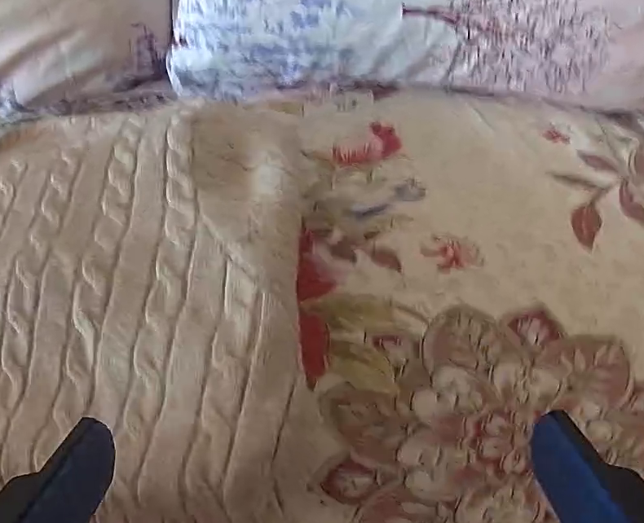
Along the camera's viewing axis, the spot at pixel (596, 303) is 8.4 inches out.
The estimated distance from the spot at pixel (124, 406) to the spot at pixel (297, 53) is 9.1 inches.
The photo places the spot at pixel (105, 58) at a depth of 11.7 inches.
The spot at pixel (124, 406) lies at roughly 5.5 inches from the camera.
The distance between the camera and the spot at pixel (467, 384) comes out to 7.4 inches.
